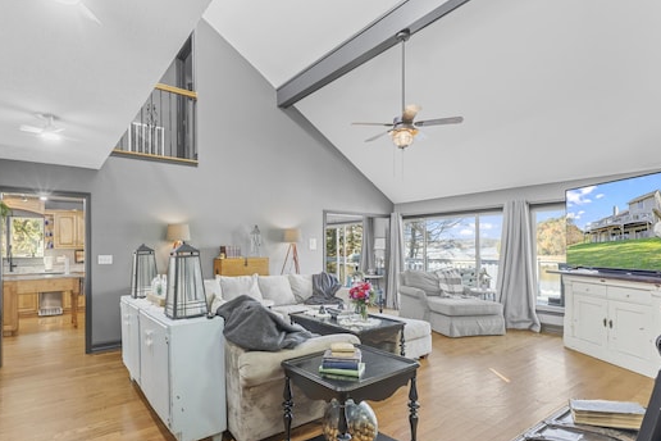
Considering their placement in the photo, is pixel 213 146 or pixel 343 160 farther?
pixel 343 160

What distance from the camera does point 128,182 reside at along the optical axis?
5.03 m

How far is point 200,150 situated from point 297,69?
6.61 feet

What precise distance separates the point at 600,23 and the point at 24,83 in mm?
4685

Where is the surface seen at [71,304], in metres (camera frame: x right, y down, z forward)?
(-4.64, 1.50, 6.47)

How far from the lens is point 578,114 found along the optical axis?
466 centimetres

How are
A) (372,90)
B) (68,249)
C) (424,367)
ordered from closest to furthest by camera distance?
(424,367), (372,90), (68,249)

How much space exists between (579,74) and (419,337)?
3.27 m

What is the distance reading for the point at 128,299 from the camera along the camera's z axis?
362 centimetres

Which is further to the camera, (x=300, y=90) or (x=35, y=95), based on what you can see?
(x=300, y=90)

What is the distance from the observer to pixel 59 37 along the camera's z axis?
185cm

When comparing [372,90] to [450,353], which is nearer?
[450,353]

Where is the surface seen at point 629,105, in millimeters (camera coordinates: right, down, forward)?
(3191, -1217, 4312)

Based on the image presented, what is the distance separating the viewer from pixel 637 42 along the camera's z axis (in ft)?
12.2

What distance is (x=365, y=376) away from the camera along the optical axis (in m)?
2.08

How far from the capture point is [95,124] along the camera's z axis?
3095 millimetres

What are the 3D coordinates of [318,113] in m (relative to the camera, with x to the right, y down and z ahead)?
(-0.23, -1.90, 6.87)

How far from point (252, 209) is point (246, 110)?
1.67 m

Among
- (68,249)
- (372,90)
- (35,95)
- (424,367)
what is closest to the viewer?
(35,95)

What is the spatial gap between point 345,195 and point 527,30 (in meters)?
4.11

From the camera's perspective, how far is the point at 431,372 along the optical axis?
3.93m

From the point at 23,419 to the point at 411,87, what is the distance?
549 centimetres

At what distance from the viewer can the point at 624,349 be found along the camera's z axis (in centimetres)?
423
